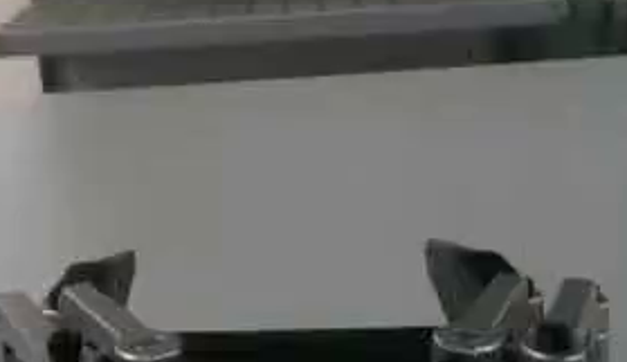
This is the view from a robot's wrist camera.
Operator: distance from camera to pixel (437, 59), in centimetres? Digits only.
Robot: 150.4
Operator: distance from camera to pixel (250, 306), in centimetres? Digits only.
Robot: 31.7
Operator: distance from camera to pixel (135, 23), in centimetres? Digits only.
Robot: 111.8
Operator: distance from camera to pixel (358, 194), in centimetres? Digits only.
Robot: 41.0
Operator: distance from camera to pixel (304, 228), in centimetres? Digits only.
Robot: 37.8
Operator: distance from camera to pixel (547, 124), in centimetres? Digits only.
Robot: 49.0
